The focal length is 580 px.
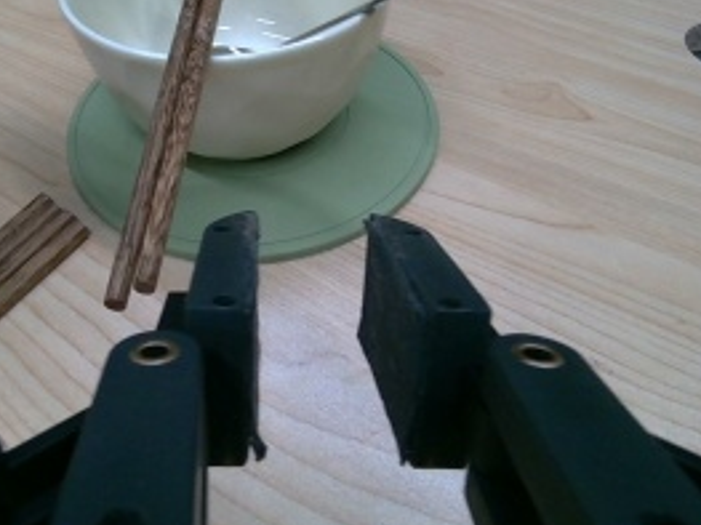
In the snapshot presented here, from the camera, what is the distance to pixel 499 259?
214 mm

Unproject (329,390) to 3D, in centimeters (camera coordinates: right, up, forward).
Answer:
(-0.7, -3.9, 17.9)

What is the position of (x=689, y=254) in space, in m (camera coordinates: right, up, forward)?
(0.117, 0.003, 0.222)

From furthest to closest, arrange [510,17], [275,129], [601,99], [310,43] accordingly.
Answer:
[510,17], [601,99], [275,129], [310,43]

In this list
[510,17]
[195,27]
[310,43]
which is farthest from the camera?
[510,17]

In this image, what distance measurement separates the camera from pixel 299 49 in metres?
0.17

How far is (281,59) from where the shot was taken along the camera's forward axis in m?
0.17

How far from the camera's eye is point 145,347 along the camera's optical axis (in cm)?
6.5

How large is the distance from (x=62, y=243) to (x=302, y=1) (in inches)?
5.74

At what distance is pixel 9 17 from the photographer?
0.973ft

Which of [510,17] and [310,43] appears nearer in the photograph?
[310,43]

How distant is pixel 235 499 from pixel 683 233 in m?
0.18

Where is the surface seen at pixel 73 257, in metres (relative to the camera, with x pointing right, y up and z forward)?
(-0.102, 0.002, 0.201)

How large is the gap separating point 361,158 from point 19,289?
13.7 cm

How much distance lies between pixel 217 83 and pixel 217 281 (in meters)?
0.11

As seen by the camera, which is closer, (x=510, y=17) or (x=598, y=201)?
(x=598, y=201)

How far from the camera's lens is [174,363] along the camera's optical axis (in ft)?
0.21

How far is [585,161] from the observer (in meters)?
0.25

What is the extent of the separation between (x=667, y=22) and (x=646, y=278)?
0.17 m

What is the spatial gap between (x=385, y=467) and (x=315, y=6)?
0.19 metres

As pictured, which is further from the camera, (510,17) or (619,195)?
(510,17)

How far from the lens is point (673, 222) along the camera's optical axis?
23.0cm

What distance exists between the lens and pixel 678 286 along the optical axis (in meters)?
0.21
